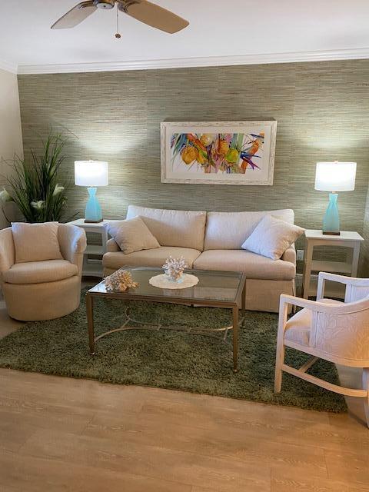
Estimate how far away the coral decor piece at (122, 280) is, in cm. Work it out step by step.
Edge pixels: (104, 283), (137, 283)
Real size: about 24.2 cm
Size in the image = 137 - 104 = 33 px
Focal length: about 380 px
Distance from the camera = focal length * real size / size in the image = 380 * 24.2 / 33 = 278.7 cm
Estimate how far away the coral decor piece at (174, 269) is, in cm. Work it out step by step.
Edge pixels: (174, 257), (174, 282)
Real size: about 18.8 cm
Size in the image = 282 - 257 = 25 px
Distance from the camera = focal length * real size / size in the image = 380 * 18.8 / 25 = 285.8 cm
